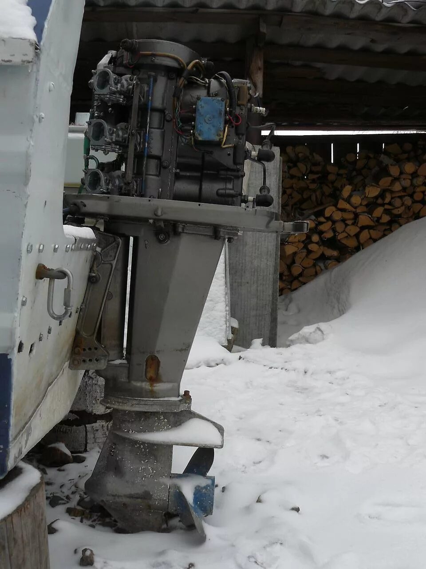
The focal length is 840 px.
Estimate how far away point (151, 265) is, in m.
2.035
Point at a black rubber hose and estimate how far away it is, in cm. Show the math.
Location: (230, 92)
Endpoints: (224, 71), (234, 115)
Apparent span = √((234 − 224)² + (115 − 71)²) = 45 px
Actual span ≈ 11.4 cm
Depth = focal length × actual span / apparent span = 840 × 11.4 / 45 = 212.8 cm
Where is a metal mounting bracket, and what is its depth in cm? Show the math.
Location: (95, 306)
Endpoints: (83, 369), (108, 233)
Apparent span = √((108 − 83)² + (369 − 233)²) = 138 px
Actual span ≈ 33.1 cm
Depth = focal length × actual span / apparent span = 840 × 33.1 / 138 = 201.5 cm
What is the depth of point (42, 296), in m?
1.658
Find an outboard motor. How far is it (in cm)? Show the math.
Location: (168, 264)
Endpoints: (144, 527), (171, 42)
Apparent span = √((171 − 144)² + (527 − 42)²) = 486 px
Actual span ≈ 120.1 cm
Depth = focal length × actual span / apparent span = 840 × 120.1 / 486 = 207.6 cm
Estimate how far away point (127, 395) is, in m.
2.076
